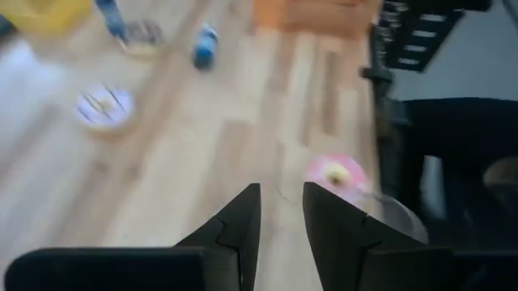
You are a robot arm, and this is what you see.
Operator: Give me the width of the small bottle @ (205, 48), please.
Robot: About 1.4in across.
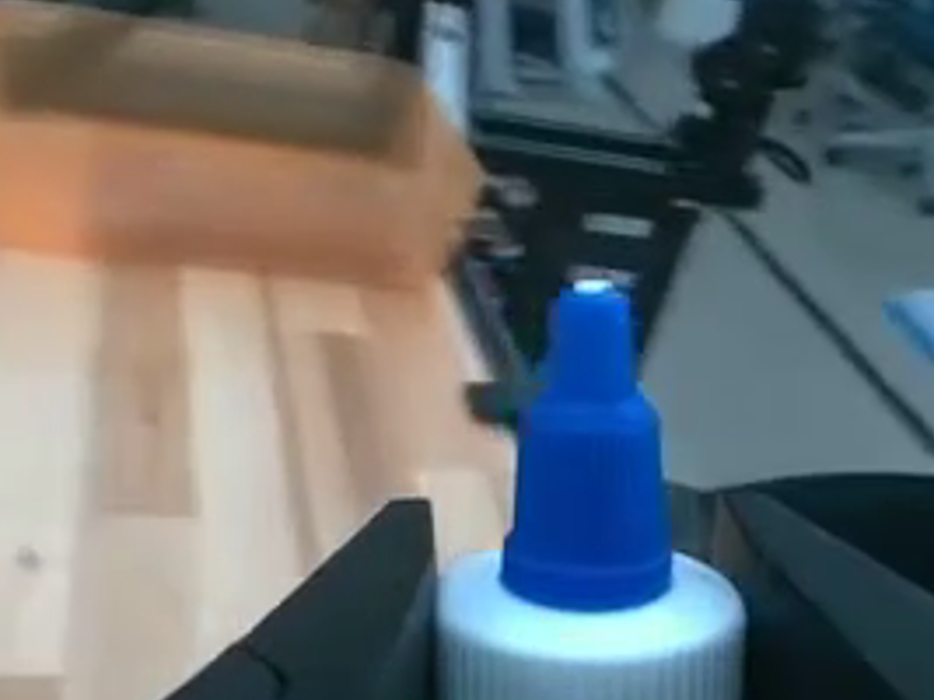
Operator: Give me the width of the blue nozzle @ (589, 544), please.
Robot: About 0.4in across.
